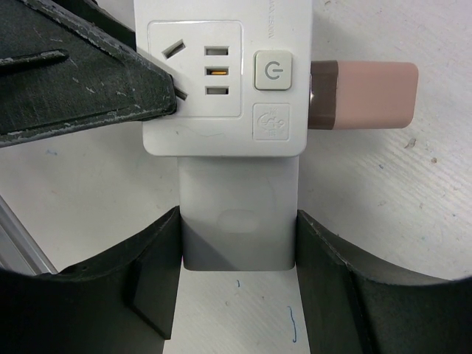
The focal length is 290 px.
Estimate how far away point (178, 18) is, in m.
0.09
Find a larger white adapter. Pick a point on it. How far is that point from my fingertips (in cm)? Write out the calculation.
Where the fingertips would meet: at (239, 216), depth ~ 14.9 cm
Larger white adapter: at (237, 58), depth ~ 9.4 cm
Forward = object depth - fingertip depth = 9.4 - 14.9 = -5.5 cm
Right of the fingertips ~ 0.0 cm
Down from the fingertips ~ -5.8 cm
Straight-line distance = sqrt(forward**2 + right**2 + down**2) = sqrt((-5.5)**2 + 0.0**2 + (-5.8)**2) = 8.0 cm
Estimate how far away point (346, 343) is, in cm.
7.4
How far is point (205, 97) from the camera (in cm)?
9.7
